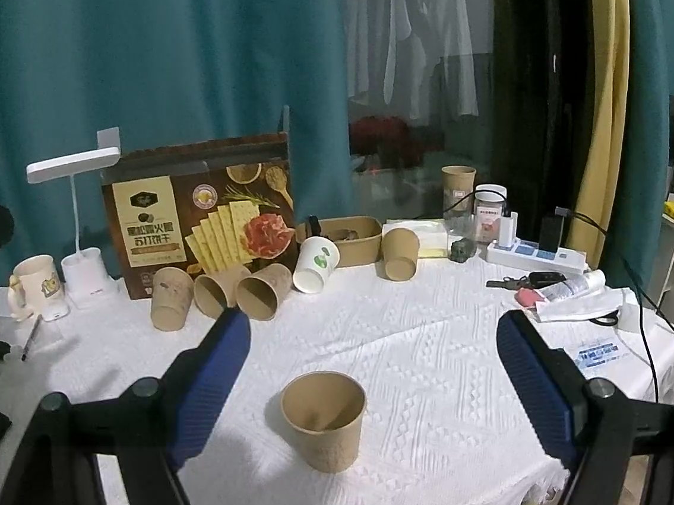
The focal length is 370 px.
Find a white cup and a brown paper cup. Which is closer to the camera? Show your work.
White cup: at (317, 261), depth ≈ 60.3 cm
Brown paper cup: at (324, 406), depth ≈ 31.8 cm
Compare the depths: 31.8 < 60.3
Answer: brown paper cup
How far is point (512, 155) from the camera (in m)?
1.274
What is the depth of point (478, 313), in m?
0.528
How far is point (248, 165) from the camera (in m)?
0.565
